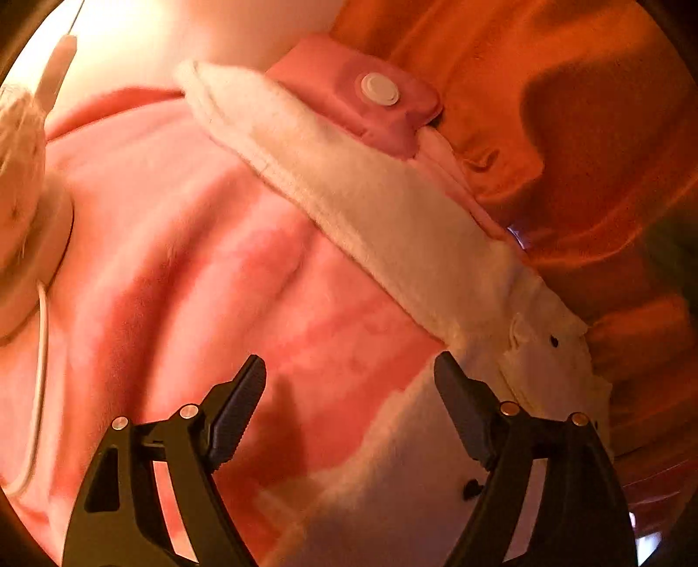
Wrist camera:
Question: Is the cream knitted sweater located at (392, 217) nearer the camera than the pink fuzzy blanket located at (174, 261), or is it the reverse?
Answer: the pink fuzzy blanket

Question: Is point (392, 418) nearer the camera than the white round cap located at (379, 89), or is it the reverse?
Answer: point (392, 418)

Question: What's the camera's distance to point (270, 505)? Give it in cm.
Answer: 9.4 cm

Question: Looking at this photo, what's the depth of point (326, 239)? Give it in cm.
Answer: 18.8 cm

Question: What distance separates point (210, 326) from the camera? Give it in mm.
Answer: 124 mm

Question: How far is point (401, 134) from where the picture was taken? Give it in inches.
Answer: 11.5 in

